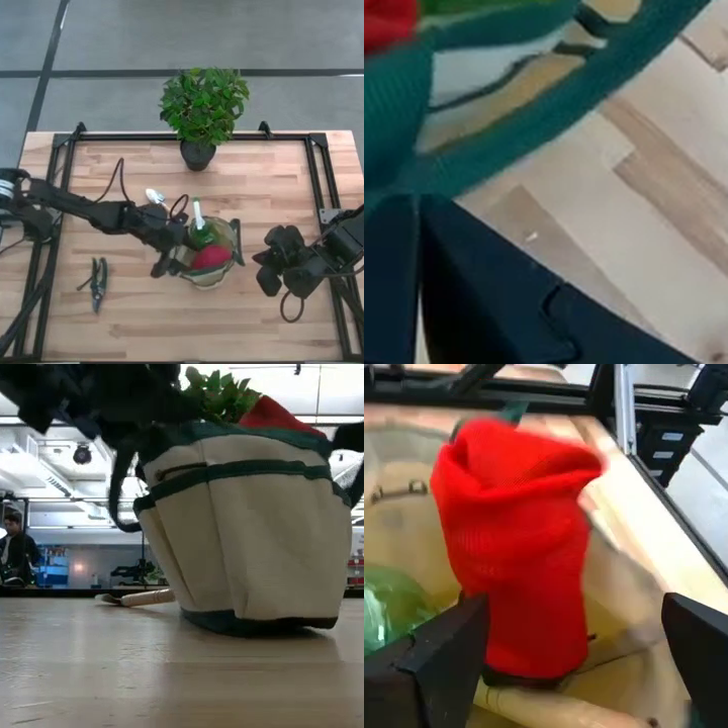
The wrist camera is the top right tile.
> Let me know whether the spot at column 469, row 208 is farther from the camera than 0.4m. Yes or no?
No
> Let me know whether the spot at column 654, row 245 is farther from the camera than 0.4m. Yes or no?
No
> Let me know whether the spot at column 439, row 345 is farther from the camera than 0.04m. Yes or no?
Yes
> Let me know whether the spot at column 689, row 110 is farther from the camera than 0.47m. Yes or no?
No
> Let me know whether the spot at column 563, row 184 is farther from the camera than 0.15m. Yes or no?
Yes
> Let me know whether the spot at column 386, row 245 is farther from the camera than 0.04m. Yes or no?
Yes
